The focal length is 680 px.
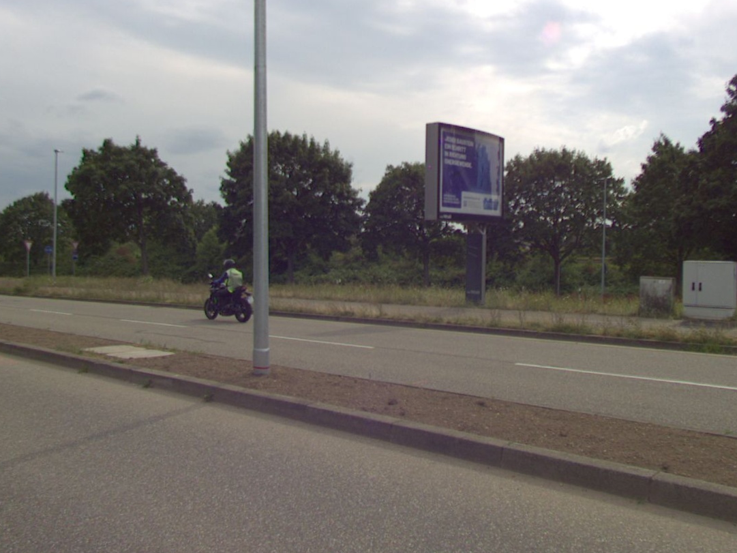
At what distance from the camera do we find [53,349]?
1029 cm

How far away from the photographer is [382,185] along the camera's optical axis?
54.9 metres

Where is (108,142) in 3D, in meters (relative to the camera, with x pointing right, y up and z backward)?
(-19.89, 9.95, -51.85)

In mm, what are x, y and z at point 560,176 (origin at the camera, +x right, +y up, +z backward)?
(15300, 7754, -53979)

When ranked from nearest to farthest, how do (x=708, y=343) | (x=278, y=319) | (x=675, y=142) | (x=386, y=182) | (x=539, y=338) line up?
(x=708, y=343) → (x=539, y=338) → (x=278, y=319) → (x=386, y=182) → (x=675, y=142)

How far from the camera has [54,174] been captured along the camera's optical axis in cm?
4361

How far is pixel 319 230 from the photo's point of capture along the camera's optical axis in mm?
51910

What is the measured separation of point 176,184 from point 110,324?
37184 millimetres

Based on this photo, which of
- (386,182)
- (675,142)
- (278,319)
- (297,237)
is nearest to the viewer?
(278,319)

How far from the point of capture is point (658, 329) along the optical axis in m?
13.6

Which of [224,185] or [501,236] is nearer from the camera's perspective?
[224,185]

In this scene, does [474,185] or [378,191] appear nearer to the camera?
[474,185]

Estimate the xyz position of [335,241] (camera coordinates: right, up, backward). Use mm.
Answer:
(-2474, 2622, -52031)

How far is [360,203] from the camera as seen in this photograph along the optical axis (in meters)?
53.1

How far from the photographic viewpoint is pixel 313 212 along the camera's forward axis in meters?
50.1

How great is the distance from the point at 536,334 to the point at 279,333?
561cm

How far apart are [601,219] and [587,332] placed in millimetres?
43485

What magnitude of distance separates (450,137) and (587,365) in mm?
11550

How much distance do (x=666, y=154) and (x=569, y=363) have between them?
56.1 m

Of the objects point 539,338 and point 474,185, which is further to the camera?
point 474,185

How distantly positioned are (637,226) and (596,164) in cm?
795

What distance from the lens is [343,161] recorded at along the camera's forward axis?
51618 mm

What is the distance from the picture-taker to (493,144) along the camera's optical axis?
72.8 ft
